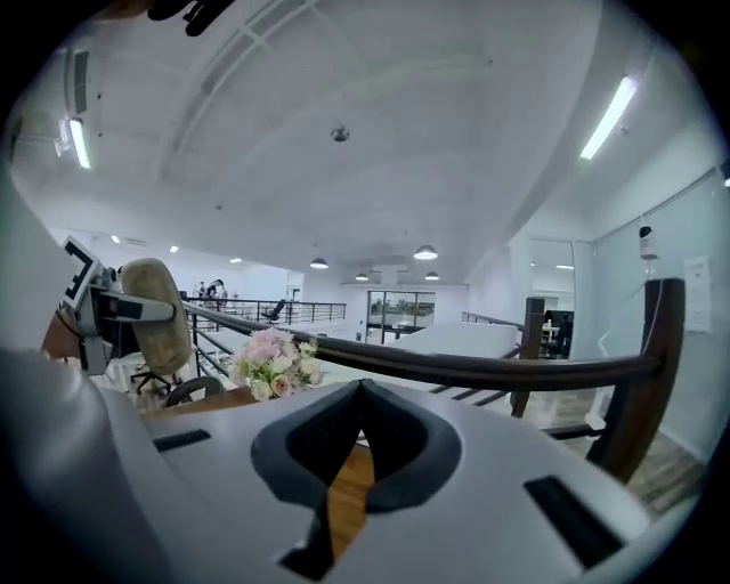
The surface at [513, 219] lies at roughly 1.49 m from the camera.
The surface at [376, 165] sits 2.59 m from the camera.
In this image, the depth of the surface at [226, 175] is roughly 2.44 m.
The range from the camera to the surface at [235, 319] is 0.85 m.
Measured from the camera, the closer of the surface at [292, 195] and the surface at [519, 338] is the surface at [519, 338].
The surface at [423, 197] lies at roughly 3.24 m from the camera.
